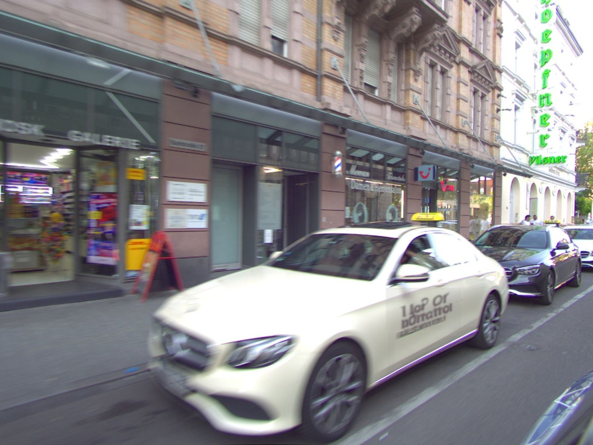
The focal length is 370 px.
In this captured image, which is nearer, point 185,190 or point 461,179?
point 185,190

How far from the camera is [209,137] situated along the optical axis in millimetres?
7204

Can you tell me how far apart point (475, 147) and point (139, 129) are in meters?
15.6

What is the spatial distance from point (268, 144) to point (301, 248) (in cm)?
489

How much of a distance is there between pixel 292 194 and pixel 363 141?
264cm

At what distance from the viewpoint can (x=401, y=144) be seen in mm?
12447

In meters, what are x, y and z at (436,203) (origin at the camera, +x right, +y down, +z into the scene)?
(5.59, -0.72, 15.21)

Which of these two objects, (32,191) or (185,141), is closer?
(185,141)

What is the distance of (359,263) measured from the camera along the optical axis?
4.85 meters

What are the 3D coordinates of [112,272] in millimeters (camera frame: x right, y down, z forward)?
(-3302, 862, 6367)

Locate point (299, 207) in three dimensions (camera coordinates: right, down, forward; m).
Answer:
(0.07, -0.41, 10.13)

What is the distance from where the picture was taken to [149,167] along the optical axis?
22.4 ft

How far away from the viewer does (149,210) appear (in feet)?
22.0

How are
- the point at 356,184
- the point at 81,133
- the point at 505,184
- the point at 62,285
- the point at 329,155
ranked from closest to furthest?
the point at 81,133
the point at 62,285
the point at 329,155
the point at 356,184
the point at 505,184

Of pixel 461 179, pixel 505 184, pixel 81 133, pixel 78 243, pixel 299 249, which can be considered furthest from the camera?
pixel 505 184

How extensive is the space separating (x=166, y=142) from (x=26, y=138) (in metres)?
2.28

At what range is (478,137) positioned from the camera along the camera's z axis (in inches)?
692

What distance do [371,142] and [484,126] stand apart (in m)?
10.2

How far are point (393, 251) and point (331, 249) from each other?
162cm

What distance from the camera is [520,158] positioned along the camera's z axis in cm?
2151

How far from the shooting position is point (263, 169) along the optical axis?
8.51 metres

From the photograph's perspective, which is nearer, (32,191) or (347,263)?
(347,263)

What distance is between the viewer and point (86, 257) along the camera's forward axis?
6588 millimetres
